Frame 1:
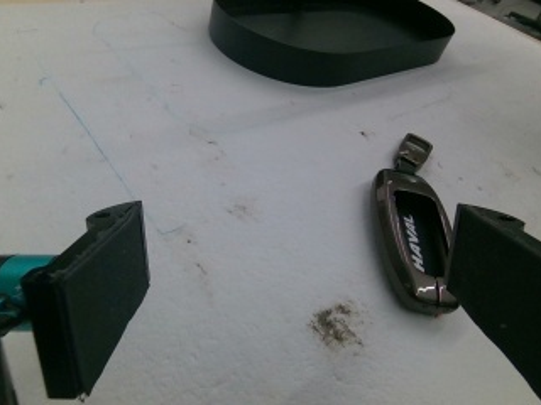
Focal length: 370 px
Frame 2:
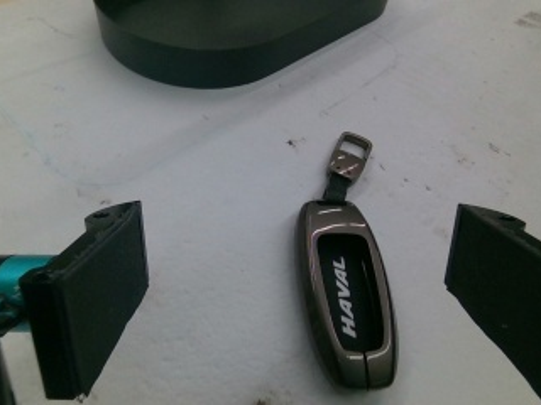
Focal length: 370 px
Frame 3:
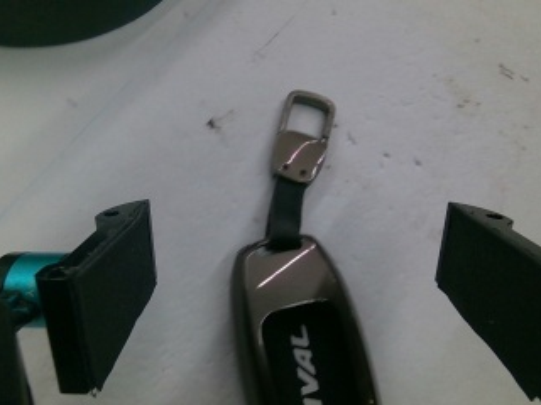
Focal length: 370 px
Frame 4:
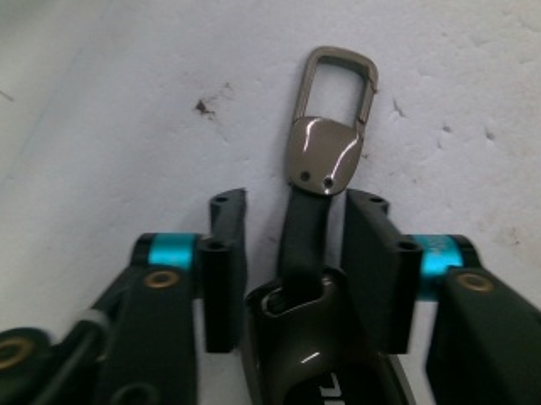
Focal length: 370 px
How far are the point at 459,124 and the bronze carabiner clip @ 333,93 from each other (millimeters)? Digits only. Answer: 40
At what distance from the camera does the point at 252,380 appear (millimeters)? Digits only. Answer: 96
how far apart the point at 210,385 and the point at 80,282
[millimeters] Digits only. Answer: 49
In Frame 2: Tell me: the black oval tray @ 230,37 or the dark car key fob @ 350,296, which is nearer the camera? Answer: dark car key fob
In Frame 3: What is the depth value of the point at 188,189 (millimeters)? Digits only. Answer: 141
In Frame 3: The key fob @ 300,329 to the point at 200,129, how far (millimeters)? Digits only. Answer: 86
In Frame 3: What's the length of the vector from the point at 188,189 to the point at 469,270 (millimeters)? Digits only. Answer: 97
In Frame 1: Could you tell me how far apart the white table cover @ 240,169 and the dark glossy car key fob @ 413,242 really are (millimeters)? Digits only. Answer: 102
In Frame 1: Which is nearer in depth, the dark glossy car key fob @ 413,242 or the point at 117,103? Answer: dark glossy car key fob @ 413,242
